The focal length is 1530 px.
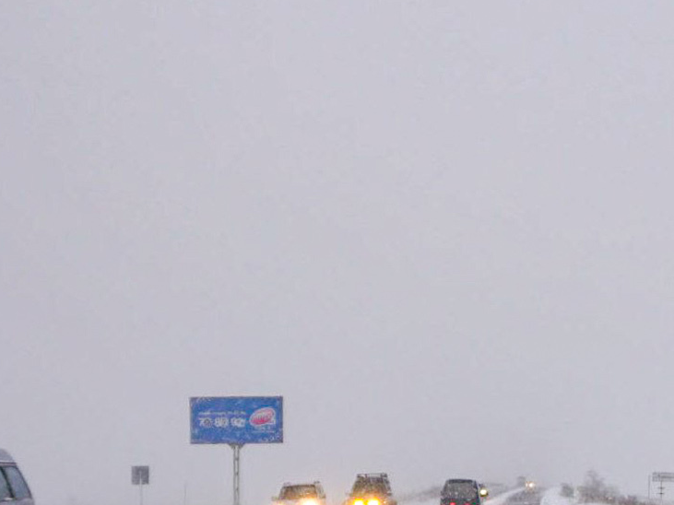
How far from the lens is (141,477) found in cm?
5976

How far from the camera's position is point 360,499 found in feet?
215

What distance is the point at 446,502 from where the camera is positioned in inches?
2459

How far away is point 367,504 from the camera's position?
65.6 metres
